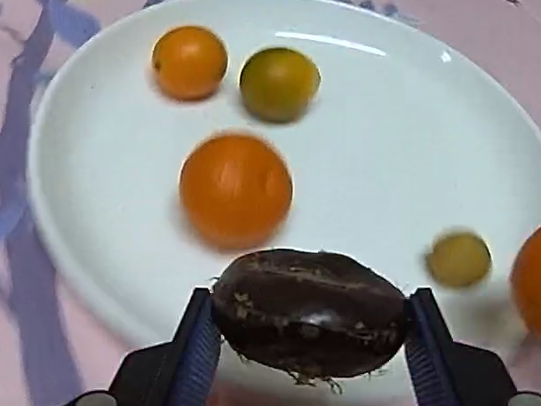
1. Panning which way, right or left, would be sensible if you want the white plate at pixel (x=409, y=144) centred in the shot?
Right.
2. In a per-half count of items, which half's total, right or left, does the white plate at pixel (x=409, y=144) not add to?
Left.
